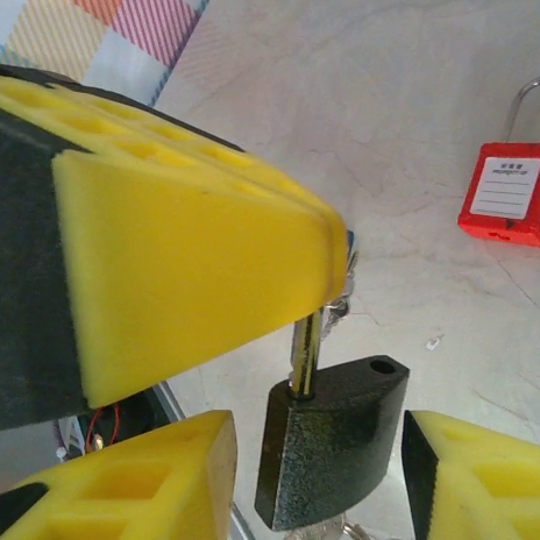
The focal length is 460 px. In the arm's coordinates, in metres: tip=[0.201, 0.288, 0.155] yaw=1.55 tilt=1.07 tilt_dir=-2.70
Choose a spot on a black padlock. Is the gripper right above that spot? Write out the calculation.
Black padlock: at (329, 447)
Spot straight below the gripper: (319, 434)
Error right in the image ≈ 0.006 m
Error up in the image ≈ -0.003 m
Image right, in the arm's axes = (cos(yaw), sin(yaw)) = (cos(1.55), sin(1.55)) = (0.021, 1.000)
Image up, in the arm's axes = (-sin(yaw), cos(yaw)) = (-1.000, 0.021)
Move = error right × image right + error up × image up = 0.006 × (0.021, 1.000) + (-0.003) × (-1.000, 0.021) = (0.003, 0.006) m
New position = tip + move = (0.201, 0.288) + (0.003, 0.006) = (0.204, 0.294) m
Length of the move = √(0.003² + 0.006²) = 0.007 m
Lined up (within 0.02 m)? 0.007 < 0.02, so yes
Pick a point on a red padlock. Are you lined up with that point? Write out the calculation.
Red padlock: at (516, 191)
Spot straight below the gripper: (319, 434)
Error right in the image ≈ 0.022 m
Error up in the image ≈ 0.112 m
Image right, in the arm's axes = (cos(yaw), sin(yaw)) = (cos(1.55), sin(1.55)) = (0.021, 1.000)
Image up, in the arm's axes = (-sin(yaw), cos(yaw)) = (-1.000, 0.021)
Move = error right × image right + error up × image up = 0.022 × (0.021, 1.000) + 0.112 × (-1.000, 0.021) = (-0.112, 0.024) m
New position = tip + move = (0.201, 0.288) + (-0.112, 0.024) = (0.089, 0.312) m
Length of the move = √((-0.112)² + 0.024²) = 0.115 m
Lined up (within 0.02 m)? 0.115 ≥ 0.02, so no
